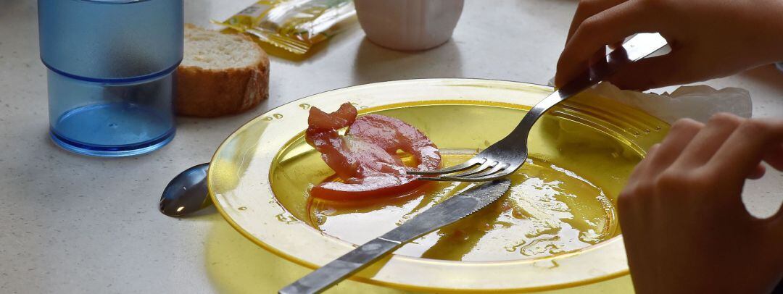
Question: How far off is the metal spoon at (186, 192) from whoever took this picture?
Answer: 67.9 centimetres

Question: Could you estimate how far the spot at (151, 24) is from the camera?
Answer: 71.0 centimetres

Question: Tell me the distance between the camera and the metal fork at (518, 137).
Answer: 69.3 centimetres

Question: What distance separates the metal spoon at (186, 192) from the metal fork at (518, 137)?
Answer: 18.1 centimetres

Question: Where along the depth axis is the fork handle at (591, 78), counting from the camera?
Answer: 72.4 centimetres

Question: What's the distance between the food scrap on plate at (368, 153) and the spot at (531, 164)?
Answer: 9.1 centimetres

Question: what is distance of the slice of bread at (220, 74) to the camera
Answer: 76.4 centimetres

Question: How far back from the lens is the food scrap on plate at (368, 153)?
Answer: 66.9 centimetres

